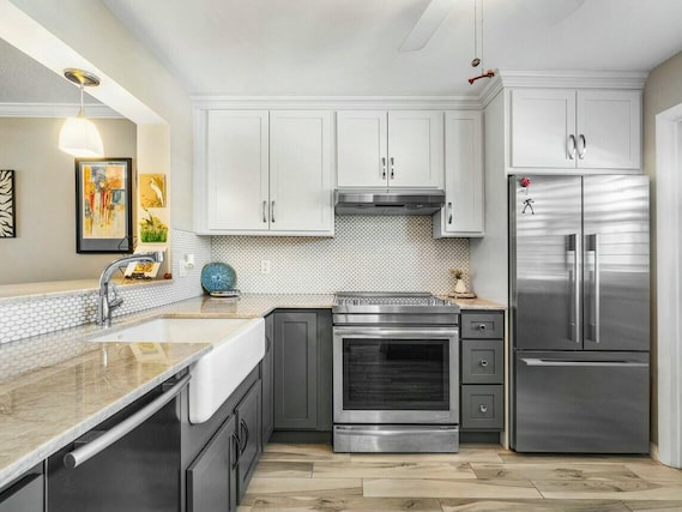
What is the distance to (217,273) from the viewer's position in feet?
9.99

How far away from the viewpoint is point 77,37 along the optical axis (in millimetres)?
1679

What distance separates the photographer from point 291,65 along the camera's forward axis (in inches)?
97.2

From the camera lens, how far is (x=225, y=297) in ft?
9.62

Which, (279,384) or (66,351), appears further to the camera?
(279,384)

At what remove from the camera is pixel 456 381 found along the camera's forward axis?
2.52 metres

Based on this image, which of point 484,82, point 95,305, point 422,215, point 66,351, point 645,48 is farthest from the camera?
point 422,215

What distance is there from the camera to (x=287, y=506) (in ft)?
6.49

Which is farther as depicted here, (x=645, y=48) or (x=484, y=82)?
(x=484, y=82)

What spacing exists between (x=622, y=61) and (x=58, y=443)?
3.12 metres

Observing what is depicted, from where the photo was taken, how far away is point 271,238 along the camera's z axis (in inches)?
128

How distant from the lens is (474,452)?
98.5 inches

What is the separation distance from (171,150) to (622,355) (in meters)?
3.08

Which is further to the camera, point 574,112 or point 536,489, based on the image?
point 574,112

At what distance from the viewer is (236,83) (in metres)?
2.75

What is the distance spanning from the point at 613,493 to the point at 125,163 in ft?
12.1

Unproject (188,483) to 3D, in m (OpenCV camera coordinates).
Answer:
(-0.46, 0.70, 1.23)

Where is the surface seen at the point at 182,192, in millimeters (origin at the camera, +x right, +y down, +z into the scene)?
(-1078, -434, 2755)

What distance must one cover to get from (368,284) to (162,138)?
1.79 metres

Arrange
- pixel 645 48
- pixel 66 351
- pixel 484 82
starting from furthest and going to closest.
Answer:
pixel 484 82, pixel 645 48, pixel 66 351

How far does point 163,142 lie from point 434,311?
201 centimetres

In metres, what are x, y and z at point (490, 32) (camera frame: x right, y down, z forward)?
(0.79, -1.17, 2.07)

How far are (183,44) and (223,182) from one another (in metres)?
0.96
